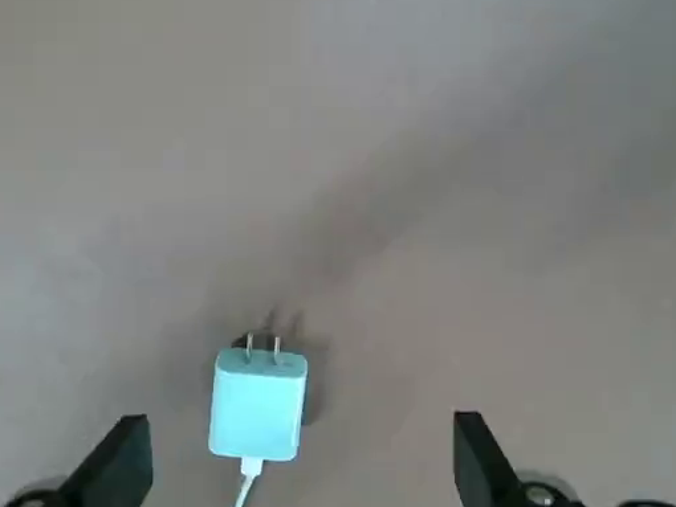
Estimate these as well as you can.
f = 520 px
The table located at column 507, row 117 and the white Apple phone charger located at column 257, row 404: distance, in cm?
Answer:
17.3 cm.
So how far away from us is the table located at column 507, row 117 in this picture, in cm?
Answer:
23.3 cm.
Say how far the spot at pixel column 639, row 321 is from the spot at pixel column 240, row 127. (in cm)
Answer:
21.8 cm.
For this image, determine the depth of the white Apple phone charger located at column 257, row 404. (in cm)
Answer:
23.4 cm.
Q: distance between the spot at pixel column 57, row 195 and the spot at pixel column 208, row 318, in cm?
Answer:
9.0 cm.
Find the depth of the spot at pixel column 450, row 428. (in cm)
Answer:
27.0 cm.
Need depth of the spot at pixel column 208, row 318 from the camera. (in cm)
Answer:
25.2 cm.
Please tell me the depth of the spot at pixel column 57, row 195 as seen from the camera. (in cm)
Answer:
23.5 cm.
